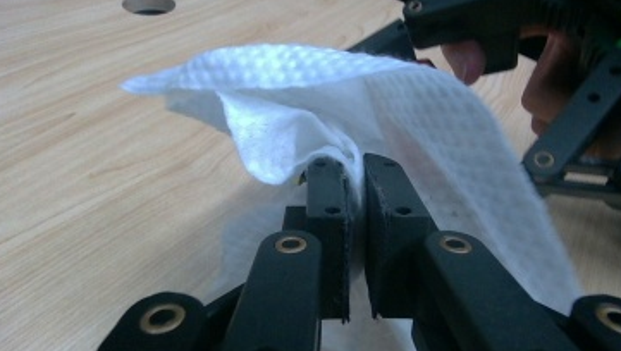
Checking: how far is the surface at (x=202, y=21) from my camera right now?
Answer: Roughly 36.5 centimeters
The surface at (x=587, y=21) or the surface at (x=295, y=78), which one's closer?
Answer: The surface at (x=295, y=78)
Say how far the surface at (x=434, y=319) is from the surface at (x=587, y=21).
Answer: Roughly 11.7 centimeters
